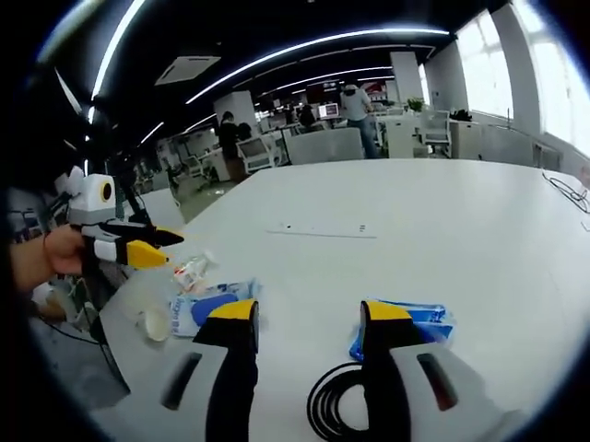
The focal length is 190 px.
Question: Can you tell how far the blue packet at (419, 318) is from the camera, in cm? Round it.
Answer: 22 cm

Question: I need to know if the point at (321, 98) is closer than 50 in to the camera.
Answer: nope

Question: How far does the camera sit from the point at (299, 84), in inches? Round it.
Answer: 185 in

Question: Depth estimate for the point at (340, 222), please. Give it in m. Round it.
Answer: 0.50 m

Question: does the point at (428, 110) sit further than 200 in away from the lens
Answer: nope

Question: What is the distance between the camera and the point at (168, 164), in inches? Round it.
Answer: 170 in

